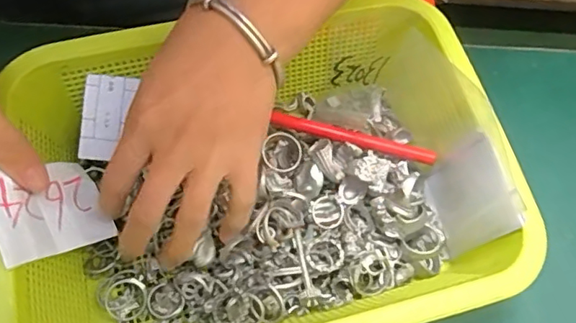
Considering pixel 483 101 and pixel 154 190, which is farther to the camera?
pixel 483 101

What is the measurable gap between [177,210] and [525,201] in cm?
17.8

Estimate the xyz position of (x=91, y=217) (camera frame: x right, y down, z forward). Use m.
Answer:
(-0.112, 0.032, 0.309)

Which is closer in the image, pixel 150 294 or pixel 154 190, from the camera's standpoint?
pixel 154 190

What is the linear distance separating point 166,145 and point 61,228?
8.0cm

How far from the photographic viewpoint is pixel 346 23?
344 millimetres

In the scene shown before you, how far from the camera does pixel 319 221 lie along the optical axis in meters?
0.33

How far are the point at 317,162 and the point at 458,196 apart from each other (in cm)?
8.6

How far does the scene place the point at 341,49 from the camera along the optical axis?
1.168ft

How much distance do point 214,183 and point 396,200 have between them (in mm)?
110

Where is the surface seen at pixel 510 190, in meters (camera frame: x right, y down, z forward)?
(0.117, 0.015, 0.280)

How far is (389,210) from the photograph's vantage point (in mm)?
315

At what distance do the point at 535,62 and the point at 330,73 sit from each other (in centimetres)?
16.6

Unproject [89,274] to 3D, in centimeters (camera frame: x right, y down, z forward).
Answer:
(-11.5, 6.6, 31.6)

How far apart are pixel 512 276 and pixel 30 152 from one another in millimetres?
248

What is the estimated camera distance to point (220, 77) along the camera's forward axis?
0.26 m

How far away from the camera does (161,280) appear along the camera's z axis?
0.32m

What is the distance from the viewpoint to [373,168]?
32.2 cm

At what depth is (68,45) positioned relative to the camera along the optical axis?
30.5 cm

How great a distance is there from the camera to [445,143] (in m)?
0.33
